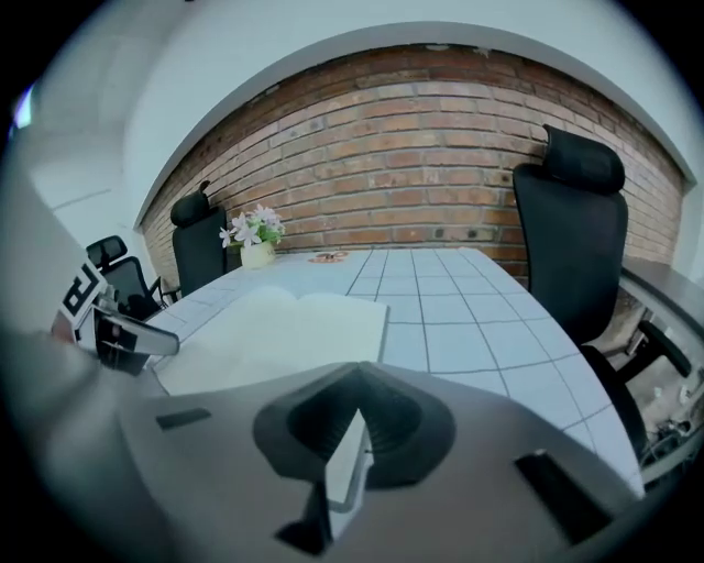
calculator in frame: NO
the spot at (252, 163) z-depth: 54.9 cm
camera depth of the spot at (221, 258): 58.3 cm
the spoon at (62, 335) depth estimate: spoon not found
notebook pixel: (276, 331)
